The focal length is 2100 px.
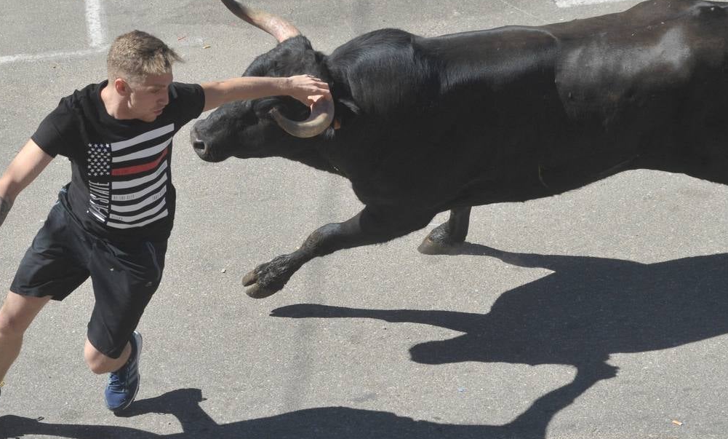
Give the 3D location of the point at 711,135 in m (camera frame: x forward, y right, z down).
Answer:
(9.58, 1.59, -0.38)

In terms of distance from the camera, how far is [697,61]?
363 inches

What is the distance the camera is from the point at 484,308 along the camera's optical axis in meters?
10.1

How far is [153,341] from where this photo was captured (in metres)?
9.81

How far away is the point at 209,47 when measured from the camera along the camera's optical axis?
556 inches

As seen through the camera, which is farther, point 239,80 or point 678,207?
point 678,207

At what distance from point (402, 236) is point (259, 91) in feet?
8.84

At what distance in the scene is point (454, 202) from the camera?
9936 mm

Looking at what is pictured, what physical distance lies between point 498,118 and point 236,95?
173 centimetres

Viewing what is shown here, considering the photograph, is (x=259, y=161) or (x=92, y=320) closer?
(x=92, y=320)

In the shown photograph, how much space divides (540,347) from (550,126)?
3.33 feet

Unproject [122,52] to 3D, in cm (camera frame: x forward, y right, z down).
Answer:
(715, -82, -57)

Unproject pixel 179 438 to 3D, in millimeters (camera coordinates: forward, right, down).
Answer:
(8837, -776, 919)

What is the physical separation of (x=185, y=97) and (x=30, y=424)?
1.96 m

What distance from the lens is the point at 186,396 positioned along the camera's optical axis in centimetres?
925

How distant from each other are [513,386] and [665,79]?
151 centimetres

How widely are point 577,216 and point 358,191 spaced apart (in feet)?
5.98

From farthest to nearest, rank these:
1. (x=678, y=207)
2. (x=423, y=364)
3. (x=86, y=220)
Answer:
(x=678, y=207), (x=423, y=364), (x=86, y=220)

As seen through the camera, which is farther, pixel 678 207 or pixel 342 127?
pixel 678 207

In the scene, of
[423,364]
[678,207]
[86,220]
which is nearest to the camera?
[86,220]

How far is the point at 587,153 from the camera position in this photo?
963 centimetres

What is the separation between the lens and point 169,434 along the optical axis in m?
8.88

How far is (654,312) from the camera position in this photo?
9908mm
